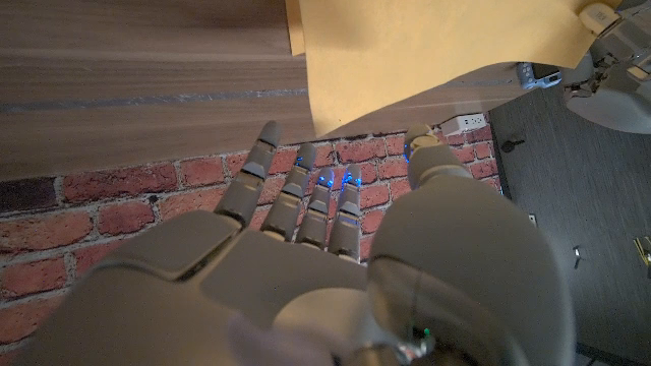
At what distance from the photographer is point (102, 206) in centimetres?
46.7

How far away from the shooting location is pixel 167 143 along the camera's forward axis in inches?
16.89

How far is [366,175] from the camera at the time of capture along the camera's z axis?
70.2 cm

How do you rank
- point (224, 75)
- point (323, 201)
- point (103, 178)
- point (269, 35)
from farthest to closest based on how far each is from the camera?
point (103, 178), point (224, 75), point (269, 35), point (323, 201)

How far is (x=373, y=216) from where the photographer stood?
0.69 m

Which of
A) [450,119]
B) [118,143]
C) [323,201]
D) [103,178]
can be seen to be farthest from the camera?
[450,119]

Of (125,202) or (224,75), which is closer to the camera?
(224,75)

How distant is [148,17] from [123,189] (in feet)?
1.43

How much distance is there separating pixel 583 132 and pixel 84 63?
213.0 centimetres

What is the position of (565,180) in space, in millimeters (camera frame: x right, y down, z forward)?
(1560, -65, 1495)

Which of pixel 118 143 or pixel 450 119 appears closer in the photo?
pixel 118 143

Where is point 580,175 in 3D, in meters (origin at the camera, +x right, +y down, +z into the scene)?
(1.576, -0.091, 1.419)

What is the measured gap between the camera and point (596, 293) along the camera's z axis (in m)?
1.44

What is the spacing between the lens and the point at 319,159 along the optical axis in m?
0.65

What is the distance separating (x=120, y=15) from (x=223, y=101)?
0.503ft

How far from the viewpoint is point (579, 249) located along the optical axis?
4.859 feet

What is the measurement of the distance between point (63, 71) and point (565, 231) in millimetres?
2306

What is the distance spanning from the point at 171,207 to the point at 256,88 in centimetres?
35.9

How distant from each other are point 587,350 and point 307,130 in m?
2.38

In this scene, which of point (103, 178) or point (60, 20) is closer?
point (60, 20)

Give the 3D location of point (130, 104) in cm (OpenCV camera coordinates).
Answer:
(-25.3, -10.2, 28.7)

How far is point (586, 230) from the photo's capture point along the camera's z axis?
1427 millimetres

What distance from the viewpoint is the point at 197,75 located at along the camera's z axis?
0.27 metres
